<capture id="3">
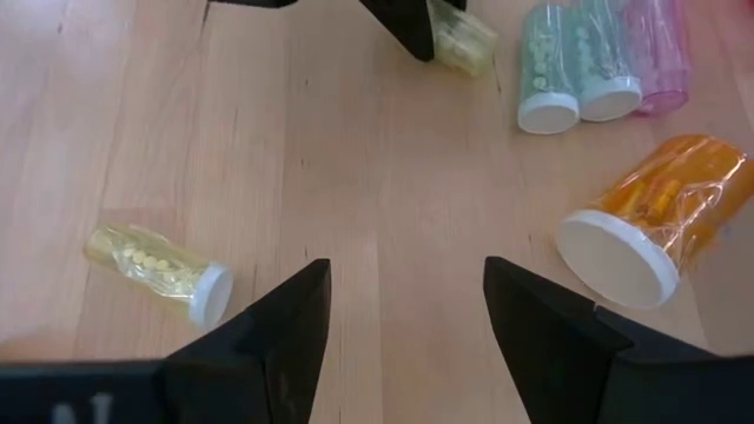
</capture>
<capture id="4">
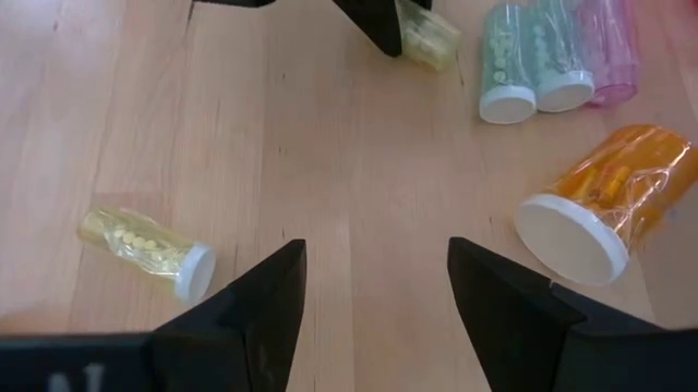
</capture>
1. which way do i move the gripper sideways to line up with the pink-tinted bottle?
right
